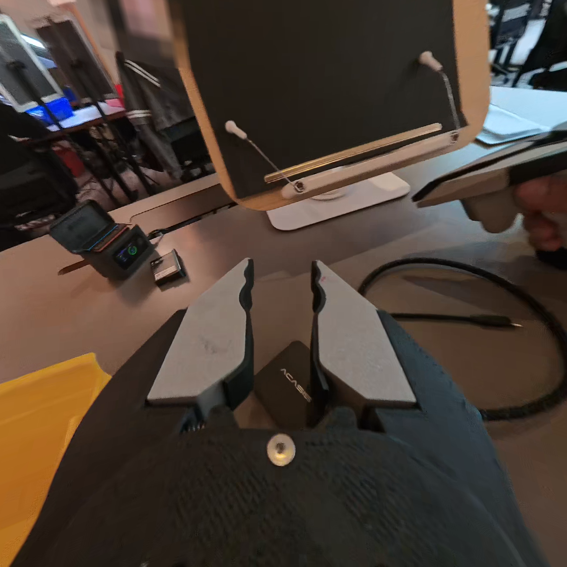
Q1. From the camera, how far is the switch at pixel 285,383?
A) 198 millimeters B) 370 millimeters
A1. A) 198 millimeters

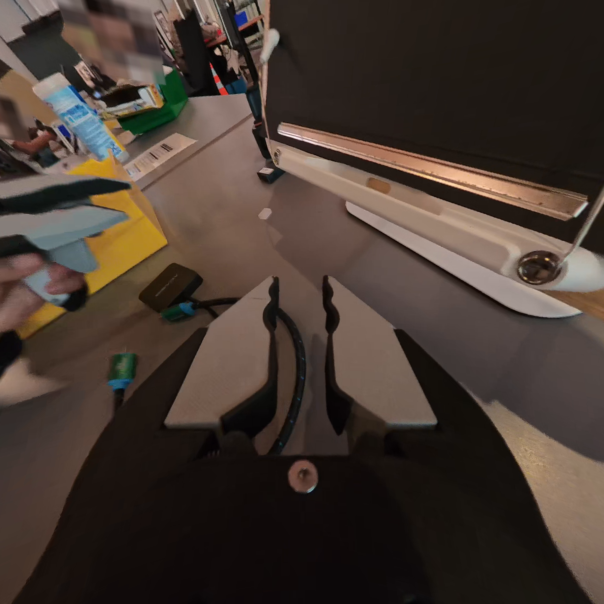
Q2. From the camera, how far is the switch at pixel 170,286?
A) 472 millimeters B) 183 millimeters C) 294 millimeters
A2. C) 294 millimeters

